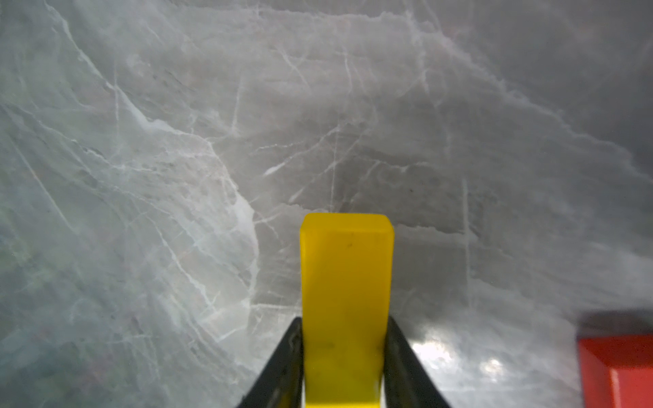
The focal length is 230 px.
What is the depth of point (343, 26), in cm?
9.4
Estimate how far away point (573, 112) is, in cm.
8.4
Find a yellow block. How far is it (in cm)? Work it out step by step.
Location: (343, 344)
Opposite edges: (302, 310), (388, 310)
Size in pixels = 388 - 302 = 86 px
Actual size: about 2.9 cm
Depth = focal length * actual size / size in pixels = 230 * 2.9 / 86 = 7.8 cm
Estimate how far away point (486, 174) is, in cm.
9.1
